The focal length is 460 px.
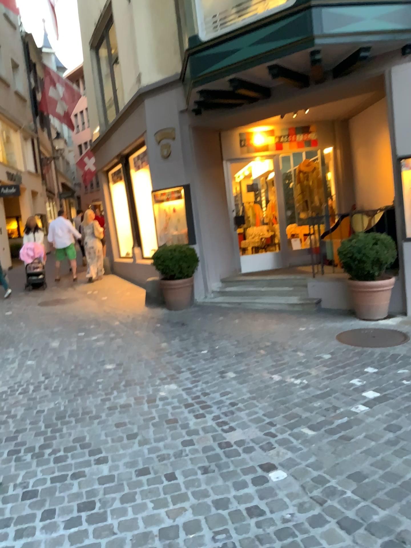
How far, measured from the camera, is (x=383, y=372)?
3.81 m

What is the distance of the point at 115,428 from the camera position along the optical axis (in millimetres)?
3154

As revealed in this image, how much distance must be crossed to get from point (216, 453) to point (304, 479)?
1.84 ft

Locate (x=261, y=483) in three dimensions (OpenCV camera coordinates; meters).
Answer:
(0.29, 1.12, 2.38)

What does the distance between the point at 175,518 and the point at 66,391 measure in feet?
6.88

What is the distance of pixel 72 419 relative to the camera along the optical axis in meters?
3.35

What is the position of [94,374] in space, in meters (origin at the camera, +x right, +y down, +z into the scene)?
(-1.06, 1.02, 4.39)

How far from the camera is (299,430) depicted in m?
2.91

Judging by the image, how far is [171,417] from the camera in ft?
10.7

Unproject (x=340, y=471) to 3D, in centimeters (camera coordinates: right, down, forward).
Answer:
(72, 108, 242)

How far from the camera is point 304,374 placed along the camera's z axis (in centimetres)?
391

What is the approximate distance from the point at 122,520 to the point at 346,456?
4.14ft

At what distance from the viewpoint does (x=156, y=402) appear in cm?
357

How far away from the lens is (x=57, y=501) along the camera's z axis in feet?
7.71

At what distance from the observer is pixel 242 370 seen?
164 inches
